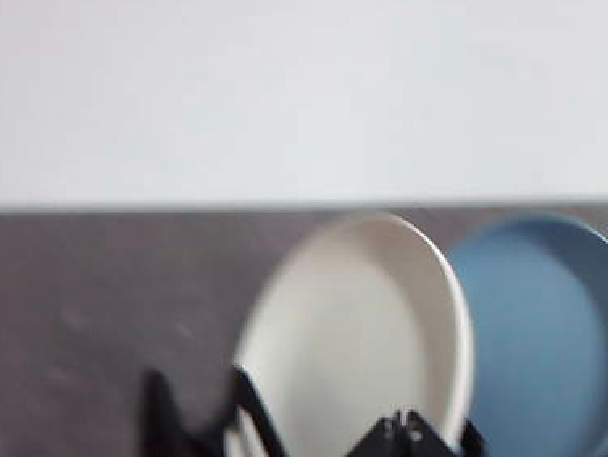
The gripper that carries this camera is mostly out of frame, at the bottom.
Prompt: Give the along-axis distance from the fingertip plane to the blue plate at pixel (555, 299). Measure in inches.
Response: About 13.4 inches.

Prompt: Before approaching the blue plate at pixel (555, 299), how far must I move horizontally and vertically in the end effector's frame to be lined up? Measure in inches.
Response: 4.1 inches to the right, 4.2 inches down.

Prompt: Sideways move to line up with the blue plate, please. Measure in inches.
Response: 4.1 inches to the right.

